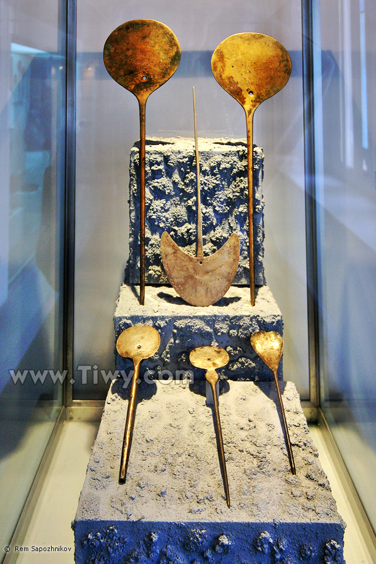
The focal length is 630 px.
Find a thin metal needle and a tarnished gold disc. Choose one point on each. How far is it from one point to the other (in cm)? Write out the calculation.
Thin metal needle: pixel (198, 183), depth: about 64.0 cm
Tarnished gold disc: pixel (251, 67), depth: about 65.2 cm
Gap across the image: about 13.3 cm
Depth gap = 65.2 - 64.0 = 1.2 cm
Straight-line distance = sqrt(gap across the image^2 + depth gap^2) = sqrt(13.3^2 + 1.2^2) = 13.4 cm
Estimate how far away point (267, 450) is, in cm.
53.6
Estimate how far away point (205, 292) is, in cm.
62.2
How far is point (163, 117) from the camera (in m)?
0.726
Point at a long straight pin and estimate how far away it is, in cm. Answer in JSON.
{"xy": [211, 377], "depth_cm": 57.5}
